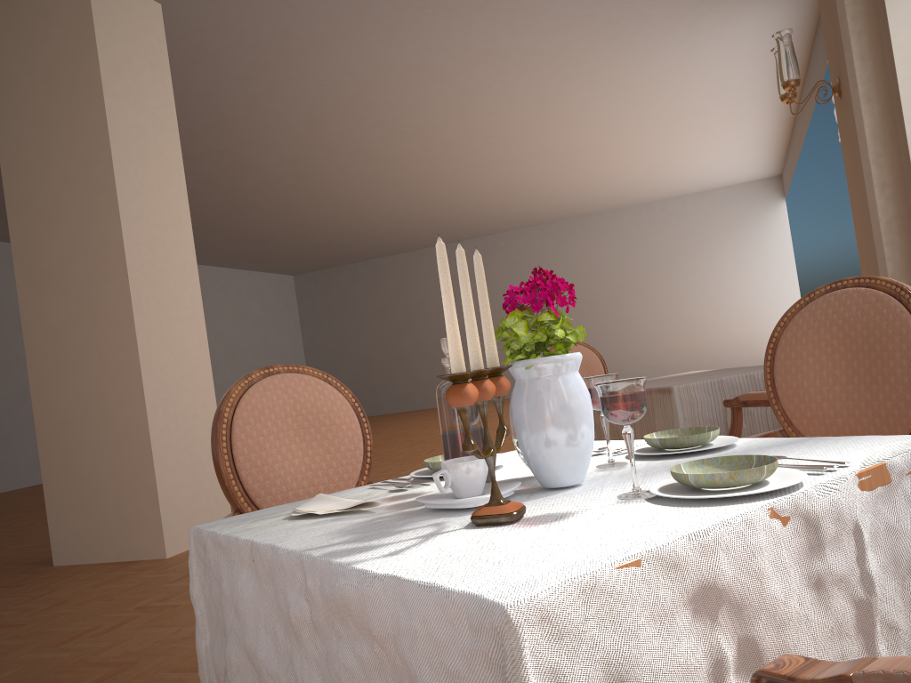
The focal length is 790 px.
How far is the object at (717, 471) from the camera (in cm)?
89.3
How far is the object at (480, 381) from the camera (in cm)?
90.5
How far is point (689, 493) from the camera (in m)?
0.89
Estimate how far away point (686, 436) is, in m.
1.24
